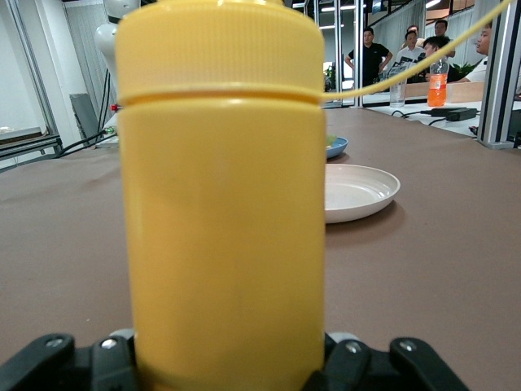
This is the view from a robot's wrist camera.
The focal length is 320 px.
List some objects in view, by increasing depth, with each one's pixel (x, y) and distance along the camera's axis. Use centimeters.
white plate: [352, 192], 42.9 cm
blue bowl: [340, 145], 66.9 cm
black power adapter: [461, 114], 103.0 cm

